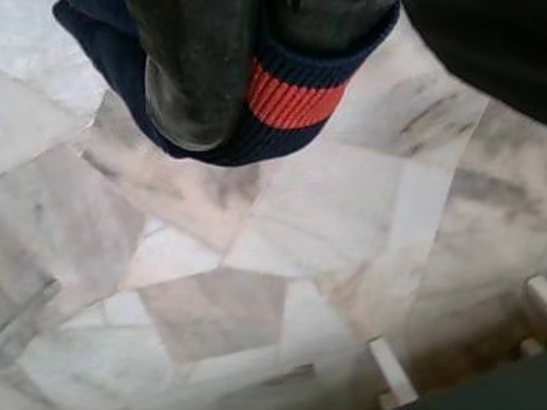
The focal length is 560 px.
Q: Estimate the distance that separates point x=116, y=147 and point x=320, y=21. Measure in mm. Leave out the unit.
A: 808
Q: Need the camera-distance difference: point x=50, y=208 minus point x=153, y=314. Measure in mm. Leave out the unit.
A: -206
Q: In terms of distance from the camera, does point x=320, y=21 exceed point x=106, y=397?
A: nope
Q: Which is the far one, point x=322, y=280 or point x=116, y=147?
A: point x=322, y=280
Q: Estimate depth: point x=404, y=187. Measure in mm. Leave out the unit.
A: 1061
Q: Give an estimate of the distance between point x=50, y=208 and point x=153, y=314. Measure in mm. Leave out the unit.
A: 312
